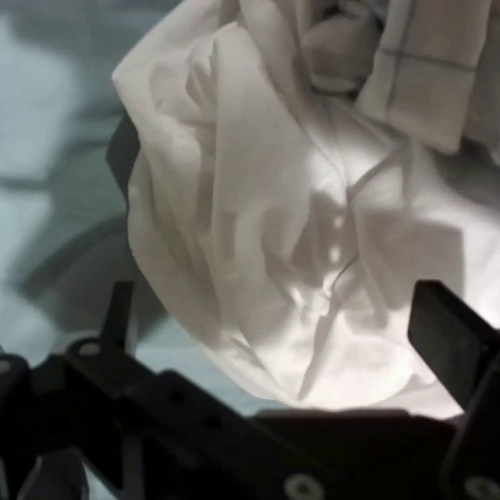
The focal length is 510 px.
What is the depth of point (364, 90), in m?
0.18
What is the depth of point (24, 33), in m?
0.24
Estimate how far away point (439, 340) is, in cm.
14.3
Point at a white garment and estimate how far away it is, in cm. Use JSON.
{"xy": [299, 212], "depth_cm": 20.4}
